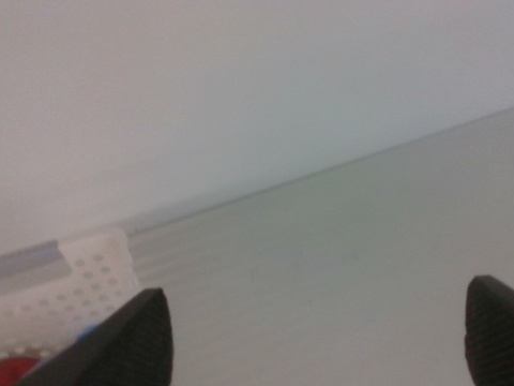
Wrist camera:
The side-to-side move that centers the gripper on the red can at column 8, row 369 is 265 millimetres to the left.
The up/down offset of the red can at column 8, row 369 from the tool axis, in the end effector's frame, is 225 millimetres down.
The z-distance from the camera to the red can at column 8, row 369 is 426 millimetres.
